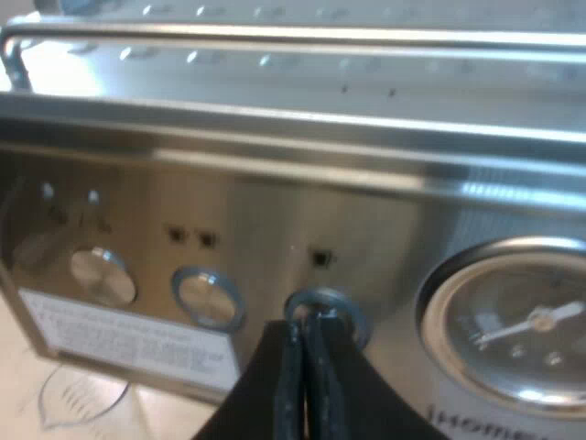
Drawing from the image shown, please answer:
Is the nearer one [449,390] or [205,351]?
[449,390]

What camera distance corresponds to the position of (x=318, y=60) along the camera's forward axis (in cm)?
11.5

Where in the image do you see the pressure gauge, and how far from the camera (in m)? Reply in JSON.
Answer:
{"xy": [522, 330], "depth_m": 0.110}

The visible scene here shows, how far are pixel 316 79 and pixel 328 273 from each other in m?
0.039

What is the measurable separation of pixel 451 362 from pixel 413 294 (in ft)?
0.063

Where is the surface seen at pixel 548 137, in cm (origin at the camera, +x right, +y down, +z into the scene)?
(3.7, -1.4, 8.5)

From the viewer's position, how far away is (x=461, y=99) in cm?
9.7

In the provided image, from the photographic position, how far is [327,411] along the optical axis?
0.084 m

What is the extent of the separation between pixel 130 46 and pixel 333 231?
0.217 feet

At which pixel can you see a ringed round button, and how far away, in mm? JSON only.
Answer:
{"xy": [322, 307], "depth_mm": 123}

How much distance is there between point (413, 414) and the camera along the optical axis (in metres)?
0.075

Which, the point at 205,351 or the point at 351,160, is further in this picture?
the point at 205,351

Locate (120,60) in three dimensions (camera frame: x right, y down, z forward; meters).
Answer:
(-0.040, -0.037, 0.125)

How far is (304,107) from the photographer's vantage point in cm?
9.9

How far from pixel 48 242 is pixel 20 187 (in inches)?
0.65

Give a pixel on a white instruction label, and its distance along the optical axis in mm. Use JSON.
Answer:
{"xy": [119, 348], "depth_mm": 163}

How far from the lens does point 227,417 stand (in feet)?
0.245

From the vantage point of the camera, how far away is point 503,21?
131 mm

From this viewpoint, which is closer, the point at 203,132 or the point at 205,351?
the point at 203,132

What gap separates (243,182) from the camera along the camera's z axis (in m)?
0.110
